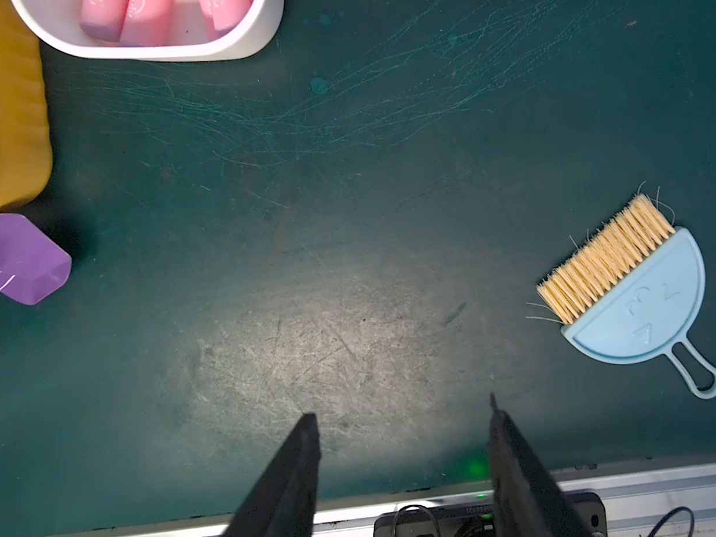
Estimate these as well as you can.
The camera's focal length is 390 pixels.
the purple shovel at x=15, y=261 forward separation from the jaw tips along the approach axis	20.1 cm
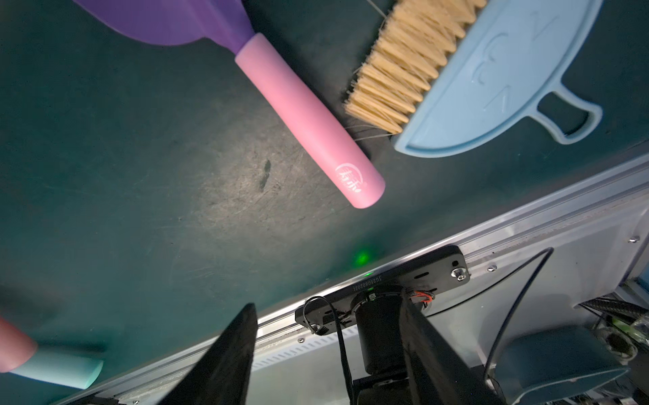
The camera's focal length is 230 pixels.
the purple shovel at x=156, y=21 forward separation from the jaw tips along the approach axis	5.1 cm
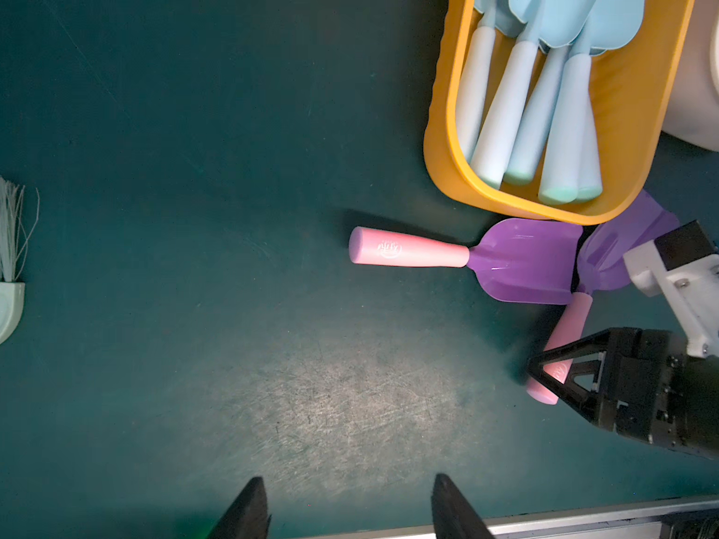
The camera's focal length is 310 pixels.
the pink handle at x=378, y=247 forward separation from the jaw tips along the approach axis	15.9 cm
